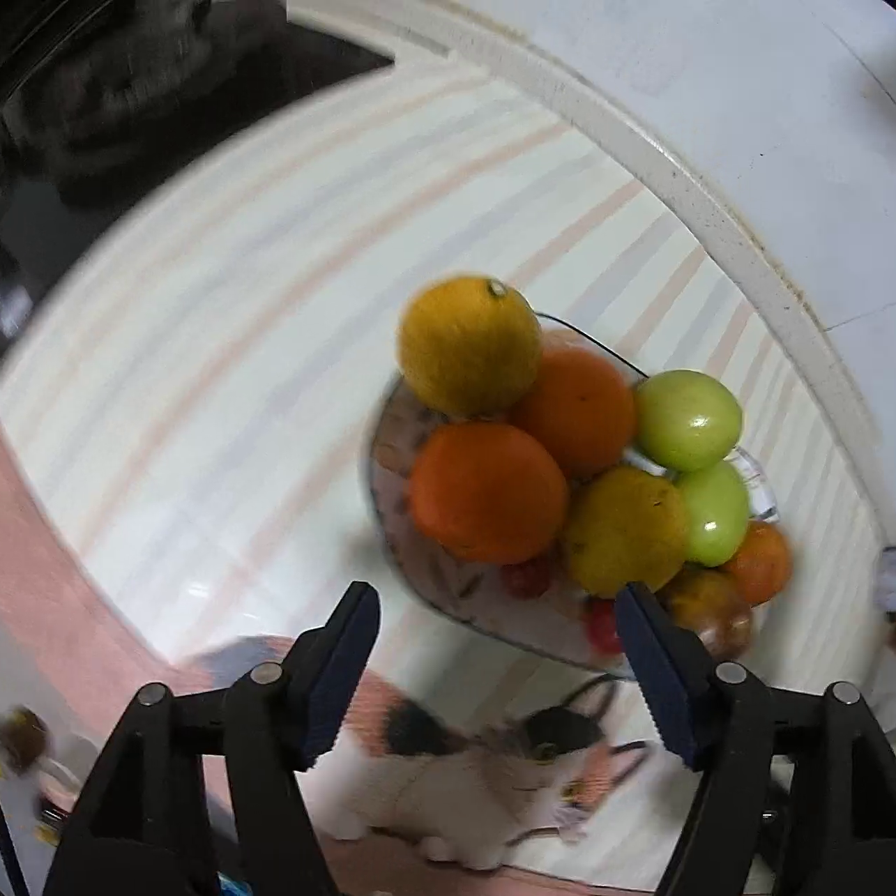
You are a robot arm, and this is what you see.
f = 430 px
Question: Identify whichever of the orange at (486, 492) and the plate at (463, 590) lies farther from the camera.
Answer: The plate

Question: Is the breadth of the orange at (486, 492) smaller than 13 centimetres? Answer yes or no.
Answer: Yes

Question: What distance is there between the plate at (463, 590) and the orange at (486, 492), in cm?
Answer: 6 centimetres

